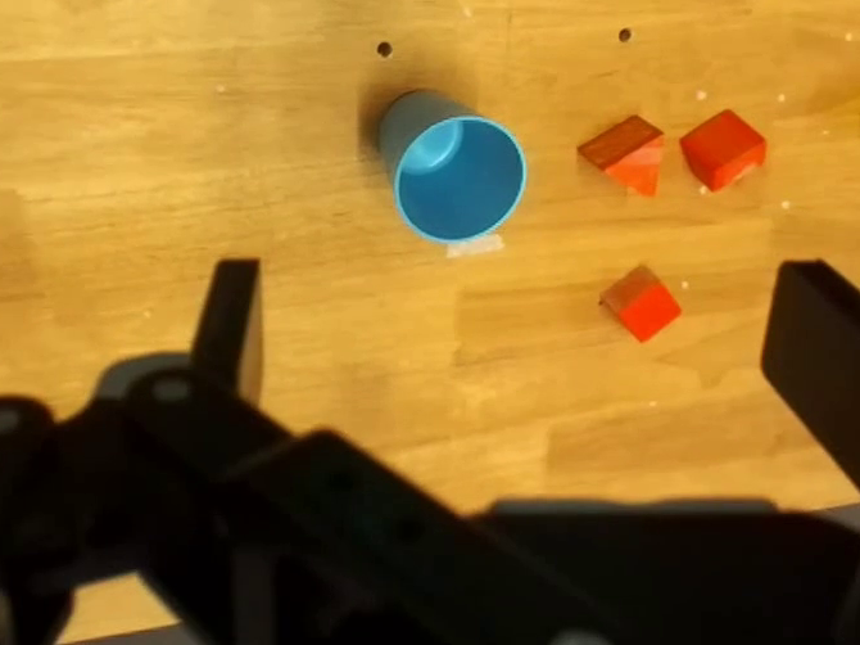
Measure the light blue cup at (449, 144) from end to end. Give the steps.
Real span ≈ 9.1 cm
Endpoints: (434, 92), (476, 236)
Span in pixels = √((476 − 434)² + (236 − 92)²) = 150 px
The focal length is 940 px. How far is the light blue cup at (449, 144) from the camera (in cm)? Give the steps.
Depth = focal length × real span ÷ span in pixels = 940 × 9.1 ÷ 150 = 57.0 cm
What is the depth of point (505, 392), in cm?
69.8
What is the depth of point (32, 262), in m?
0.591
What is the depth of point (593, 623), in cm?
7.1
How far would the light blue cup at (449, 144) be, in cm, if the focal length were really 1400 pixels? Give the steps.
Depth = focal length × real span ÷ span in pixels = 1400 × 9.1 ÷ 150 = 84.9 cm
